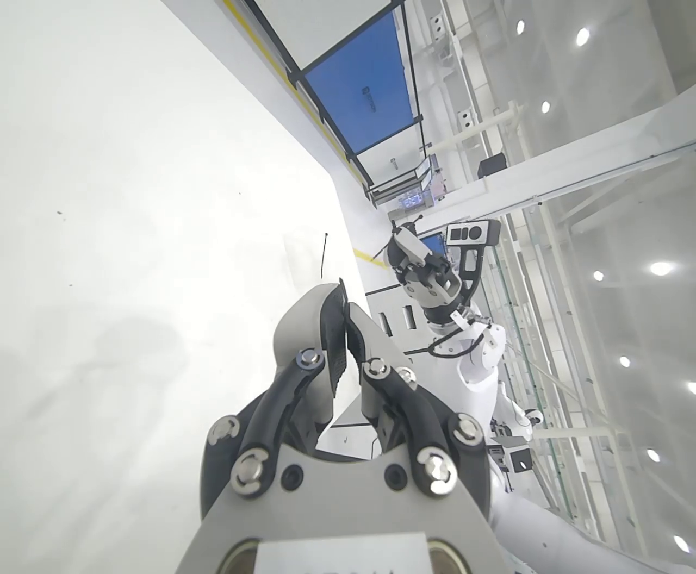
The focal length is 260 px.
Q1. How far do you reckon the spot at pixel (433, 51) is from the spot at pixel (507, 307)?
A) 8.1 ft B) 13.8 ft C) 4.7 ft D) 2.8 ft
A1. B

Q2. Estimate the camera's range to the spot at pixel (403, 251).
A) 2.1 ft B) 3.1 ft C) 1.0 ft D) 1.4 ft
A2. C

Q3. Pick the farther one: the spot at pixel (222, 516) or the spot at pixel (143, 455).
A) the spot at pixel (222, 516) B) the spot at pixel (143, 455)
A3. B

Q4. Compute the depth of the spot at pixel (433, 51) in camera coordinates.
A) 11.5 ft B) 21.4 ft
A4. A

